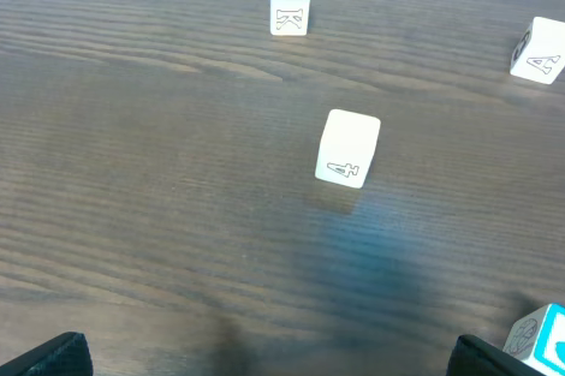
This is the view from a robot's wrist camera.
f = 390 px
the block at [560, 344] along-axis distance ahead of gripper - 1.9 inches
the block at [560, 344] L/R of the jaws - Right
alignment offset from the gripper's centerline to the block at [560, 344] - Right 4.7 inches, then down 1.7 inches
